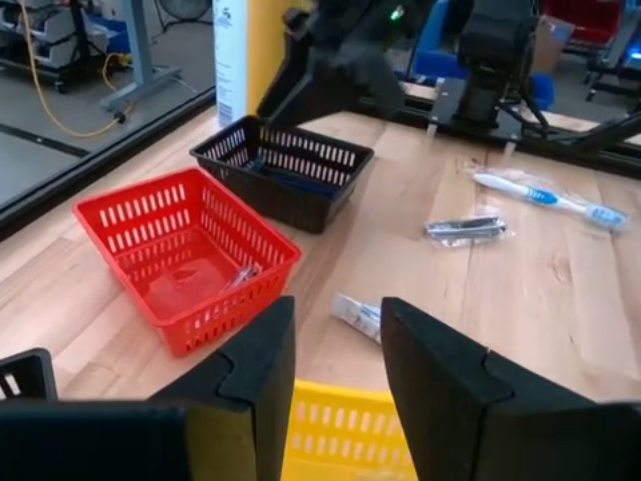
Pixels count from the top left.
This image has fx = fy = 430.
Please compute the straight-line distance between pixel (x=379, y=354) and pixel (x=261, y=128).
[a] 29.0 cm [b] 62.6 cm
[a] 29.0 cm
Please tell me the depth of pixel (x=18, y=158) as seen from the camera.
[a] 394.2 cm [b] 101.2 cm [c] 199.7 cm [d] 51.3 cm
[c] 199.7 cm
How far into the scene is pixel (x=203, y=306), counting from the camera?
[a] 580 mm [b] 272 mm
[b] 272 mm
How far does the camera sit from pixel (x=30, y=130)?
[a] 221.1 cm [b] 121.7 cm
[a] 221.1 cm
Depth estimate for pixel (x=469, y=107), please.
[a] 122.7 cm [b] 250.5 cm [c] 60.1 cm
[c] 60.1 cm
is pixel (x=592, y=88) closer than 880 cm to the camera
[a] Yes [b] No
[a] Yes
